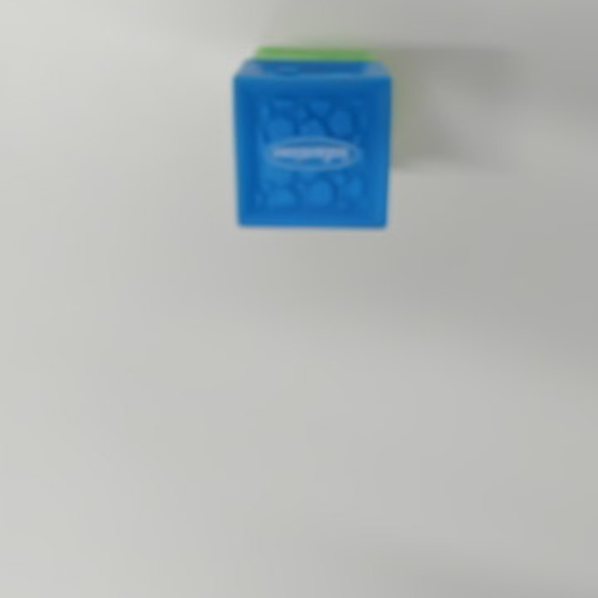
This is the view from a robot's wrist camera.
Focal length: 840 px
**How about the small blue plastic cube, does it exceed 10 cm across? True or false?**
false

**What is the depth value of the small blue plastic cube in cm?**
28.5

